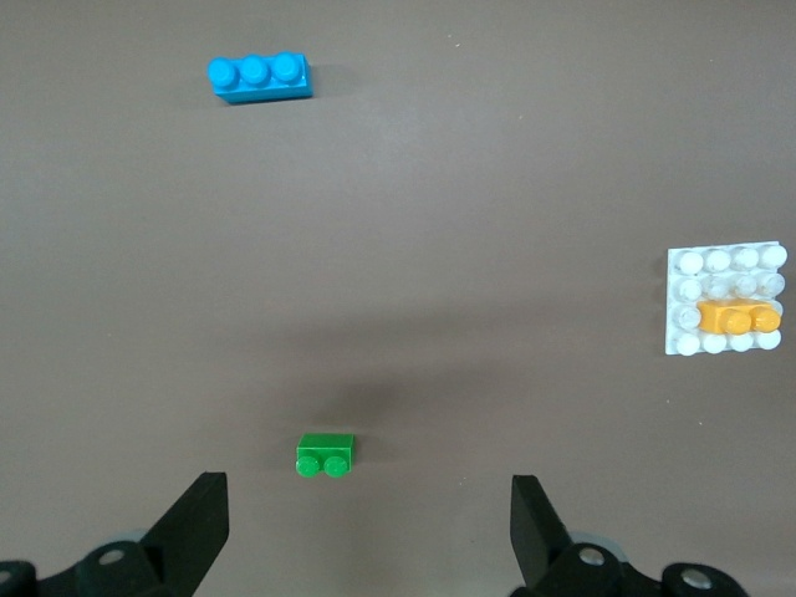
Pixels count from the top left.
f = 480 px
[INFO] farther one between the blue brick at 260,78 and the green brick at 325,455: The green brick
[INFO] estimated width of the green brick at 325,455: 7 centimeters
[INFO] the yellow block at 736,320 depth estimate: 52 centimeters
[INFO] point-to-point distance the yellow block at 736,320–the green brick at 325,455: 48 centimeters
